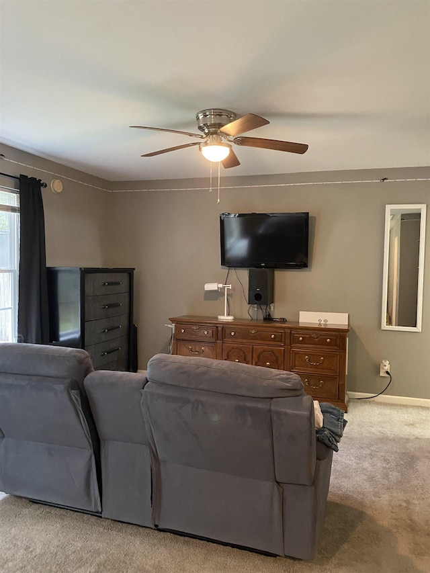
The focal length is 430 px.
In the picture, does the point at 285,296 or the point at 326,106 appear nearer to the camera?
the point at 326,106

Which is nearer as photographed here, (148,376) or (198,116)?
(148,376)

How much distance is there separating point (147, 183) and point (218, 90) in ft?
9.92

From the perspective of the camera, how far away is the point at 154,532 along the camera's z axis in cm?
223

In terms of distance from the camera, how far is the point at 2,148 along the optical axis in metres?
3.79

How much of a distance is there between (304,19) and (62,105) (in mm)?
1742

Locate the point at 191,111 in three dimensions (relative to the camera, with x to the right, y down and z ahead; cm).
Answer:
(-16, -119, 288)

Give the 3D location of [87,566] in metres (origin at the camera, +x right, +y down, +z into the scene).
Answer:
(-0.59, 1.30, 1.97)

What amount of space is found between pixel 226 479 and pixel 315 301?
3.06 meters

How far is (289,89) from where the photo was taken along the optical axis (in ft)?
8.21

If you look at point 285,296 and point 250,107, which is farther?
point 285,296

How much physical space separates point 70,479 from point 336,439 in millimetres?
1425

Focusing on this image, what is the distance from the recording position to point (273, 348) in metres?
4.42

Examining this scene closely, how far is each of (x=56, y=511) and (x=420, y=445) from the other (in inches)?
110

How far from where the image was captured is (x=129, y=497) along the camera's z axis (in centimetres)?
222

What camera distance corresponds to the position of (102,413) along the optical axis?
217 centimetres

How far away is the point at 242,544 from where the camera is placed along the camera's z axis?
6.72 feet

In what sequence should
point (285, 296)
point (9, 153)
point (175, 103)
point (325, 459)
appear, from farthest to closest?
point (285, 296) → point (9, 153) → point (175, 103) → point (325, 459)

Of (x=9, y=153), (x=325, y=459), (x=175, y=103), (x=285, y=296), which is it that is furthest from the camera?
(x=285, y=296)

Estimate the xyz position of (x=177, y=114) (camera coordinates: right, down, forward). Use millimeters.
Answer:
(-259, -1194, 2957)

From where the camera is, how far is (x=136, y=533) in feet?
7.29

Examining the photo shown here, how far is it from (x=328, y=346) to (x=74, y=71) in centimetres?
323

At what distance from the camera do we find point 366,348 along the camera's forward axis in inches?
182
